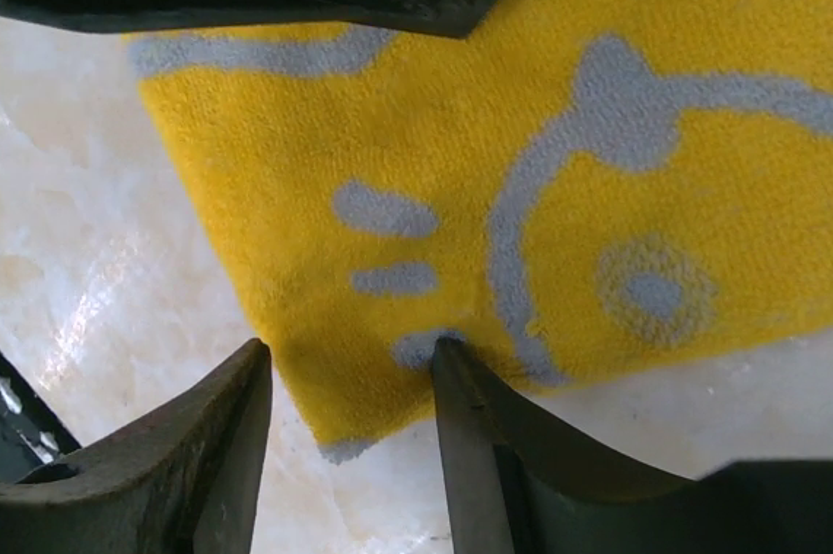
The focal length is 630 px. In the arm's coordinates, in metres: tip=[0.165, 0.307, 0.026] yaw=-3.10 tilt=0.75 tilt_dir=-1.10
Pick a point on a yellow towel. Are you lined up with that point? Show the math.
Yellow towel: pixel (636, 184)
Spot straight below the gripper: (360, 348)
Offset right in the picture ≈ 0.058 m
Offset up in the picture ≈ 0.041 m
Picture right, in the arm's axes = (cos(yaw), sin(yaw)) = (cos(-3.10), sin(-3.10)) = (-0.999, -0.042)
Picture up, in the arm's axes = (-sin(yaw), cos(yaw)) = (0.042, -0.999)
Move = offset right × picture right + offset up × picture up = 0.058 × (-0.999, -0.042) + 0.041 × (0.042, -0.999) = (-0.056, -0.043) m
Target = tip + move = (0.165, 0.307) + (-0.056, -0.043) = (0.109, 0.264) m
Length of the move = √((-0.056)² + (-0.043)²) = 0.071 m
Lined up (within 0.02 m)? 0.071 ≥ 0.02, so no
